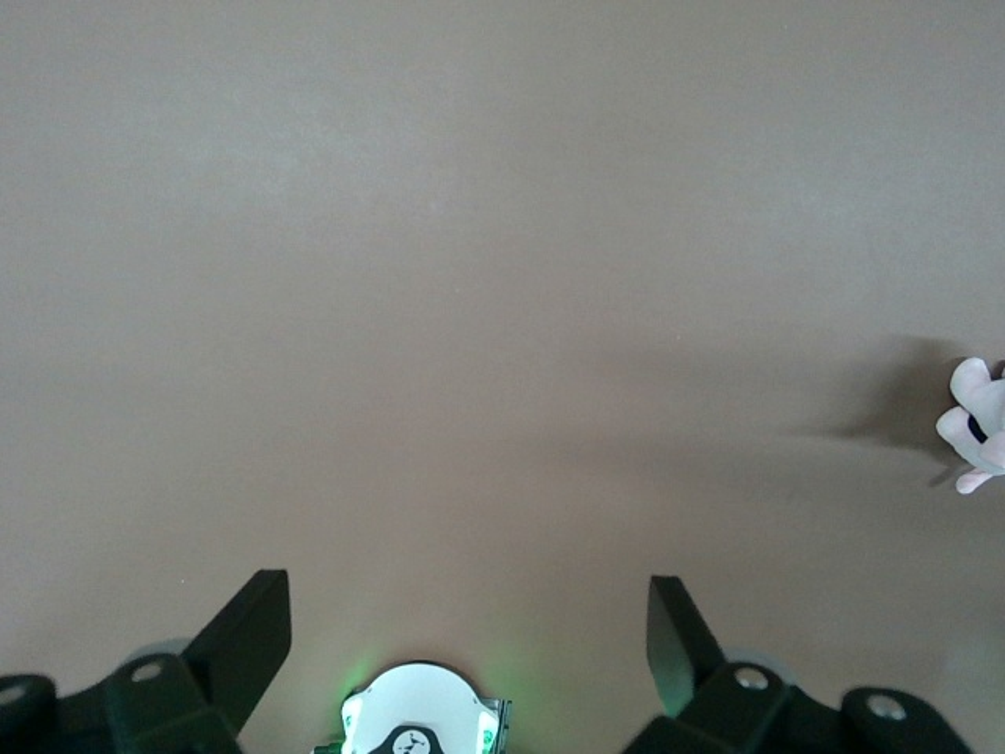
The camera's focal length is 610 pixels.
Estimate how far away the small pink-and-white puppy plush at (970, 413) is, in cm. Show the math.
True size ≈ 14.2 cm
Edge pixels: (970, 358), (970, 492)
Apparent size = 492 - 358 = 134 px
Depth = focal length · true size / apparent size = 610 · 14.2 / 134 = 64.6 cm
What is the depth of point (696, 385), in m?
0.631
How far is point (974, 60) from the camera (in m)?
0.559
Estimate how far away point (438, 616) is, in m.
0.693
